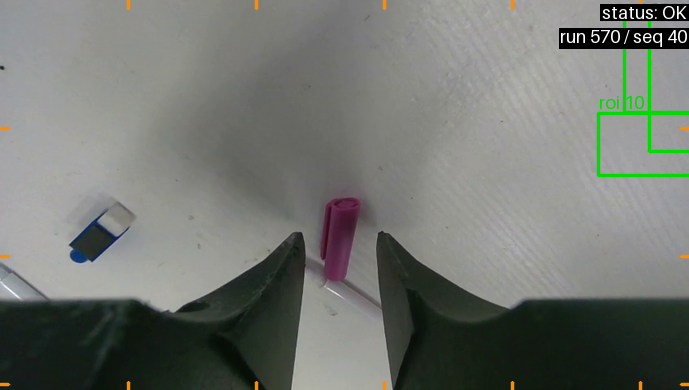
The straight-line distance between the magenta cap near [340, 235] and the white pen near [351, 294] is 1.6 inches.
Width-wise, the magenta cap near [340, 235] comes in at 0.6 inches.
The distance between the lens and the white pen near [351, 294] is 7.0 inches.
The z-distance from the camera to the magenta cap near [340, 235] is 6.0 inches.
